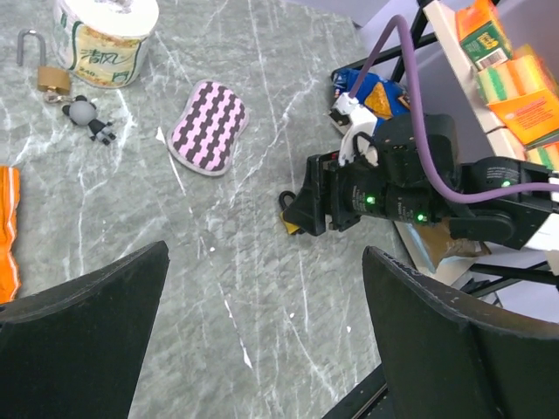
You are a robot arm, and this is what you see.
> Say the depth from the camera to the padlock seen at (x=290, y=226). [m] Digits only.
0.50
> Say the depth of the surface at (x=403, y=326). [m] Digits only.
0.10
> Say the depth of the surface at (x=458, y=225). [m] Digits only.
0.32
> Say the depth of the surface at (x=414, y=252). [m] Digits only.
0.63
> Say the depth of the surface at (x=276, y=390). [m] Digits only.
0.42
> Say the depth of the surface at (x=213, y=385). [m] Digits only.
0.38
